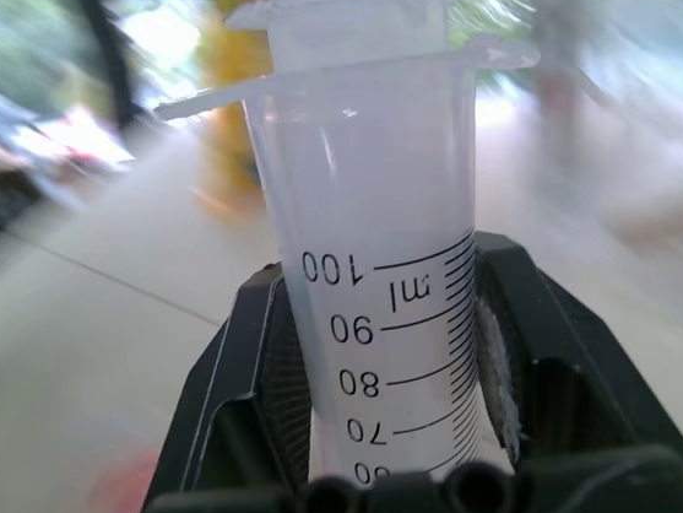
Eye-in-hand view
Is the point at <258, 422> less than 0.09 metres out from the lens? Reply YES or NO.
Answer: YES
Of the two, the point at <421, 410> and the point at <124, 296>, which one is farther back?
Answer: point at <124, 296>
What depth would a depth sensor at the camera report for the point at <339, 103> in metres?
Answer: 0.066
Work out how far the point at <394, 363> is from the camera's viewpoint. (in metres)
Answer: 0.078
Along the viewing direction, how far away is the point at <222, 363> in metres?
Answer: 0.066
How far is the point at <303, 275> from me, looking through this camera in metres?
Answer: 0.077
